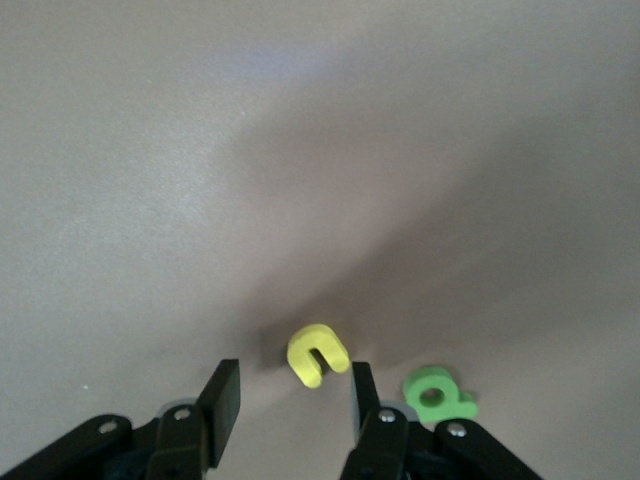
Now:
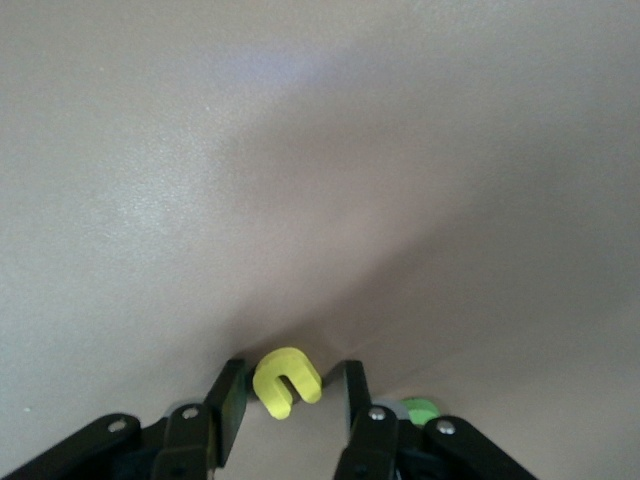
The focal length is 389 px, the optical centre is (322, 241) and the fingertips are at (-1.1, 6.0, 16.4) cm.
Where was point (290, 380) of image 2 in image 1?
[320, 353]
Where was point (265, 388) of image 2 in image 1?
[299, 360]
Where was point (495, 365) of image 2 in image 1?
[502, 332]
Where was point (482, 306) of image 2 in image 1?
[486, 279]
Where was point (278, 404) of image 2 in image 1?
[310, 375]
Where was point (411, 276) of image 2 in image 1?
[419, 253]
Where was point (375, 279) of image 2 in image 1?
[387, 257]
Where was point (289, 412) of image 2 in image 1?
[320, 381]
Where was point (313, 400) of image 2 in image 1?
[342, 370]
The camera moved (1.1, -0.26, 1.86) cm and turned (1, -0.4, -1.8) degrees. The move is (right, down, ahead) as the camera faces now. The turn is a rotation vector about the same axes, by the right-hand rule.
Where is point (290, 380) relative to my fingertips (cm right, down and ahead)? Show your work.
Same point in image 1: (320, 353)
Lens distortion: small
Without the rotation = (320, 353) rotated by (-1, 0.4, 1.8) degrees = (319, 360)
Disparity in x = 319 − 290 = 29 px
Pixels from centre = 319 − 322 = -3 px
Depth = (focal length × move right − pixels from centre × move ahead) ÷ disparity = (389 × 1.1 − (-3) × 1.86) ÷ 29 = (427.9 − (-5.58)) ÷ 29 = 433.48 ÷ 29 = 14.9 cm
Right of the camera = (x − centre x) × depth ÷ focal length = (290 − 322) × 14.9 ÷ 389 = -1.2 cm
Down from the camera = (y − centre y) × depth ÷ focal length = (380 − 241) × 14.9 ÷ 389 = 5.3 cm
Offset = (right, down, depth) − fingertips = (-1.2, 5.3, 14.9) − (-1.1, 6.0, 16.4) = (-0.1, -0.7, -1.5) cm
Between the fingers? yes
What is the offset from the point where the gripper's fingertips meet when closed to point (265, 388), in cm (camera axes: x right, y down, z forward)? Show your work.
Same point in image 1: (299, 360)
Lens distortion: small
Without the rotation = (299, 360) rotated by (-1, 0.4, 1.8) degrees = (298, 367)
Disparity in x = 298 − 265 = 33 px
Pixels from centre = 298 − 322 = -24 px
Depth = (focal length × move right − pixels from centre × move ahead) ÷ disparity = (389 × 1.1 − (-24) × 1.86) ÷ 33 = (427.9 − (-44.64)) ÷ 33 = 472.54 ÷ 33 = 14.3 cm
Right of the camera = (x − centre x) × depth ÷ focal length = (265 − 322) × 14.3 ÷ 389 = -2.1 cm
Down from the camera = (y − centre y) × depth ÷ focal length = (388 − 241) × 14.3 ÷ 389 = 5.4 cm
Offset = (right, down, depth) − fingertips = (-2.1, 5.4, 14.3) − (-1.1, 6.0, 16.4) = (-1.0, -0.6, -2.1) cm
Between the fingers? yes
